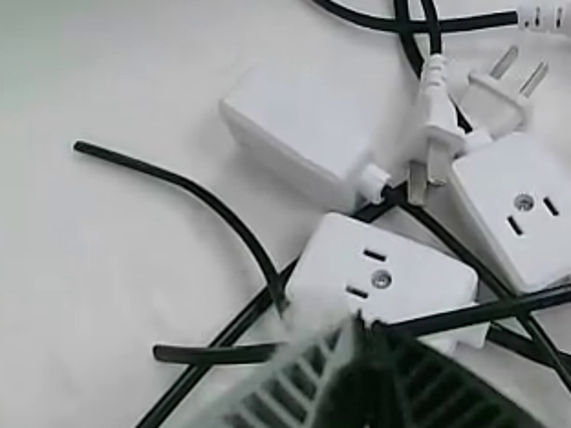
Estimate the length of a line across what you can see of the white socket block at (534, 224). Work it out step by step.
Real size ≈ 4.0 cm
Endpoints: (494, 143), (562, 278)
Apparent size = √((562 - 494)² + (278 - 143)²) = 151 px
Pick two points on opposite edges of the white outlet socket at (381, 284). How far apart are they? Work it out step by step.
Real size ≈ 4.2 cm
Endpoints: (300, 257), (453, 308)
Apparent size = √((453 - 300)² + (308 - 257)²) = 161 px
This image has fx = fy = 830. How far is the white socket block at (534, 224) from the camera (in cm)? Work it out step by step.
Depth = focal length · real size / apparent size = 830 · 4.0 / 151 = 22.0 cm
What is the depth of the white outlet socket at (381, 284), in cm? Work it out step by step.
Depth = focal length · real size / apparent size = 830 · 4.2 / 161 = 21.7 cm
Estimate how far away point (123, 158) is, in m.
0.248
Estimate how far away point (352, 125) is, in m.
0.231
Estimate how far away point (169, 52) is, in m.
0.264
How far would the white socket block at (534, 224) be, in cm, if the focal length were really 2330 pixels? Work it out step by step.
Depth = focal length · real size / apparent size = 2330 · 4.0 / 151 = 61.7 cm
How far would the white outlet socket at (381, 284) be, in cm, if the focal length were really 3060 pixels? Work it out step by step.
Depth = focal length · real size / apparent size = 3060 · 4.2 / 161 = 79.8 cm
